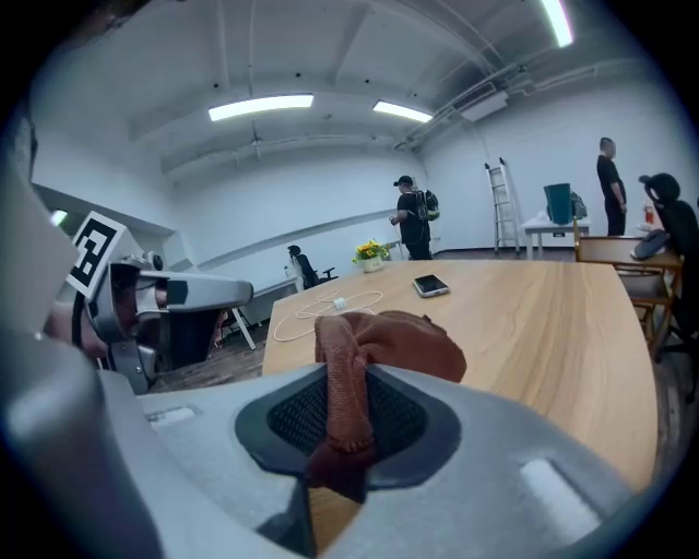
Between the surface at column 229, row 206 and the surface at column 435, row 141, the more distant from the lens is the surface at column 435, row 141.
The camera sees the surface at column 476, row 238 at a depth of 3.23 m.
From the lens, the surface at column 464, row 302 is about 0.32 m away.
The surface at column 229, row 206 lies at a distance from the surface at column 451, row 254 of about 4.78 m.
The surface at column 451, row 254 sits 3.66 m from the camera.
